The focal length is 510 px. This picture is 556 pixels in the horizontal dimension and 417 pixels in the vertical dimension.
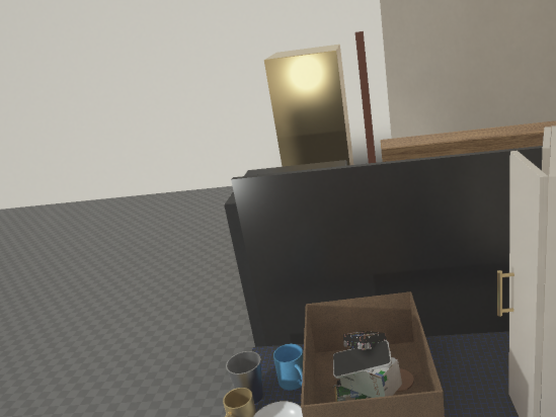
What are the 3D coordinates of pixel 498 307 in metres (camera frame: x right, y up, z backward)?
(0.487, -0.219, -1.087)

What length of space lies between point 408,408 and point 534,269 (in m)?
0.396

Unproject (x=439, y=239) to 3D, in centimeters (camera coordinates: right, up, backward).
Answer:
(49.6, -9.6, -153.2)

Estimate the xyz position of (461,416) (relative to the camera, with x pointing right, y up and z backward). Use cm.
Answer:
(43.7, -49.7, -118.1)

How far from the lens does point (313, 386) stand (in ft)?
4.369

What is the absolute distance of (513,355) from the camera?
3.701 feet

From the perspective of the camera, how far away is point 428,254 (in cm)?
155.7

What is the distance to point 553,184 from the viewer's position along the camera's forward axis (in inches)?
32.81

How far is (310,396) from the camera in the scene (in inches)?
48.57

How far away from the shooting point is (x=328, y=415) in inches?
42.58

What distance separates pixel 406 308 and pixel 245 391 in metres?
0.496

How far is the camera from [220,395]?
2675 millimetres

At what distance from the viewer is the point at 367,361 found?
1.205 metres

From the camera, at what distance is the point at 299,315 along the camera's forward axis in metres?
1.717
